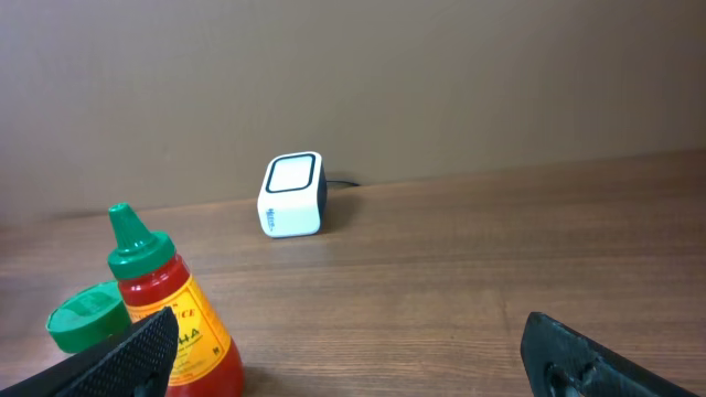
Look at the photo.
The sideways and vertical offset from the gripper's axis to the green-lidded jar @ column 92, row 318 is 0.214 m left and 0.142 m down.
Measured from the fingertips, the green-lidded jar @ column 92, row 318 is 0.298 m away.
